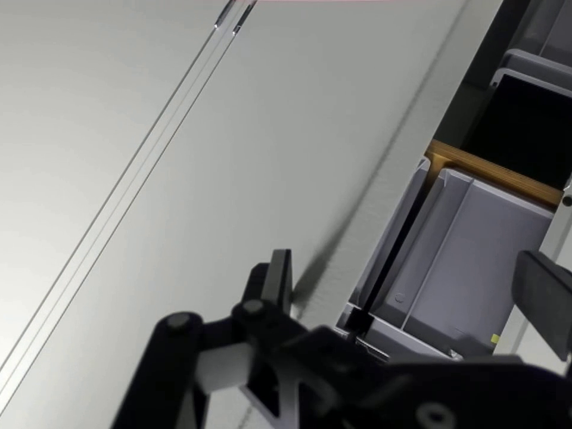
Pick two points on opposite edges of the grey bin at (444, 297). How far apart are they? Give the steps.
Real span: about 26.8 cm
Opposite edges: (425, 342), (499, 189)
Span in the image = sqrt((499 - 425)^2 + (342 - 189)^2) = 170 px
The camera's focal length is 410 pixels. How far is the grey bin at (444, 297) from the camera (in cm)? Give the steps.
Depth = focal length * real span / span in the image = 410 * 26.8 / 170 = 64.6 cm
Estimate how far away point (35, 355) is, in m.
0.655
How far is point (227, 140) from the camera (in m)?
0.699
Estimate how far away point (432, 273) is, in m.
0.641
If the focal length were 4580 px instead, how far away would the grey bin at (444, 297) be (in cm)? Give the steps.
Depth = focal length * real span / span in the image = 4580 * 26.8 / 170 = 722.0 cm
